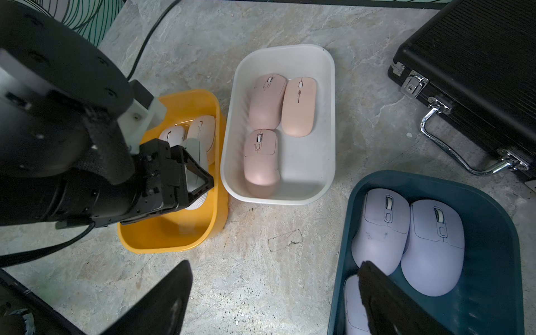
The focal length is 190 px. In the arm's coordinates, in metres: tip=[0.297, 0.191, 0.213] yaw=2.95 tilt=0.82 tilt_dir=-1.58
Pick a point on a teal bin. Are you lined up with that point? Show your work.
Teal bin: at (493, 231)
Spot straight below the gripper: (297, 249)
Gap right in the image ≈ 0.223 m
Gap up in the image ≈ 0.023 m
Image right, in the arm's axes = (cos(yaw), sin(yaw)) = (cos(2.95), sin(2.95)) = (-0.982, 0.190)
Image up, in the arm's axes = (-sin(yaw), cos(yaw)) = (-0.190, -0.982)
Move = gap right × image right + gap up × image up = 0.223 × (-0.982, 0.190) + 0.023 × (-0.190, -0.982) = (-0.223, 0.020) m
New position = tip + move = (0.297, 0.191) + (-0.223, 0.020) = (0.074, 0.211) m
Distance to move = √((-0.223)² + 0.020²) = 0.224 m
Lined up (within 0.02 m)? 0.224 ≥ 0.02, so no
